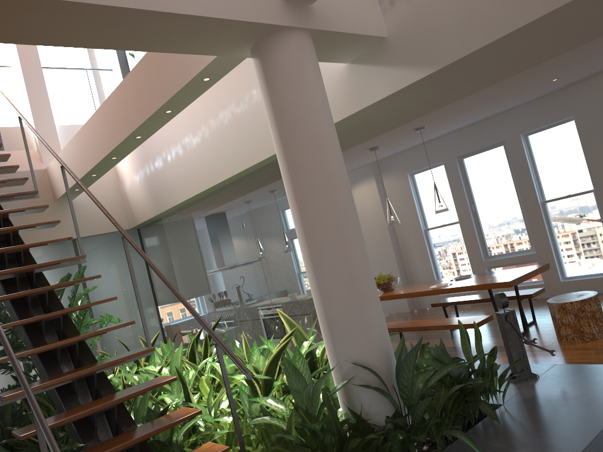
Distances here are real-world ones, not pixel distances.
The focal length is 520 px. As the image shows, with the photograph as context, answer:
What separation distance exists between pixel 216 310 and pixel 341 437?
3.10 m

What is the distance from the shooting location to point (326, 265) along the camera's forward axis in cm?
251

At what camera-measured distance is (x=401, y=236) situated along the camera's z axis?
922 centimetres

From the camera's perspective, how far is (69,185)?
5303 mm

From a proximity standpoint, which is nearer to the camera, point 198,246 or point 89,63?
point 198,246

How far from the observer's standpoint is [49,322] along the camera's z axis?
10.6 ft

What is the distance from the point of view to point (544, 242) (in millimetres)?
7322

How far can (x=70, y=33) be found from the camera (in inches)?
82.3

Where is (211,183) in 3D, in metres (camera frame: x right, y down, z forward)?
(-0.81, -0.38, 4.70)

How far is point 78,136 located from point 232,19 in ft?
10.3

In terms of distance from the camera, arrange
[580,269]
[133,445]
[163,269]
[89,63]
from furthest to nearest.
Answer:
[89,63], [580,269], [163,269], [133,445]

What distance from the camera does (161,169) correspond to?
213 inches

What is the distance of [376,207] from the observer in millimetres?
9382

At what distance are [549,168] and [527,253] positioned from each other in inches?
49.8

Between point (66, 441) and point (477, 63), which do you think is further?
point (66, 441)

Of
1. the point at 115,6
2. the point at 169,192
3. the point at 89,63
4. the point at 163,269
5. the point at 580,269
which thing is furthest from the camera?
the point at 89,63

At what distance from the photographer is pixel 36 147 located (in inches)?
236

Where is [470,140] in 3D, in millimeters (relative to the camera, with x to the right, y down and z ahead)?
(2569, -1300, 7923)

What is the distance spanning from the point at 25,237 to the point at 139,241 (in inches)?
50.7

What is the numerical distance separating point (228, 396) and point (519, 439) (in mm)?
1406

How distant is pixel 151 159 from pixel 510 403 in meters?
4.14

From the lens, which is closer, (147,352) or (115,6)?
(115,6)

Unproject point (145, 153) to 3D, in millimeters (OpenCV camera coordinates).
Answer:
(-1672, -781, 5606)
